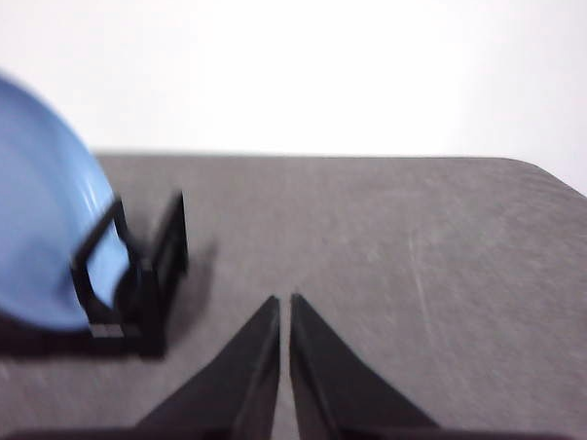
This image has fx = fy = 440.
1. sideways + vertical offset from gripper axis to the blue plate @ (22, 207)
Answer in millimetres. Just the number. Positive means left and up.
200, -52
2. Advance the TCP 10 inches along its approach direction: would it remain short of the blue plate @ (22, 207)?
No
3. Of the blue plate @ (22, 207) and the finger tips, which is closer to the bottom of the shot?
The finger tips
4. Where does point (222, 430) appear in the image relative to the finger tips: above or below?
Below
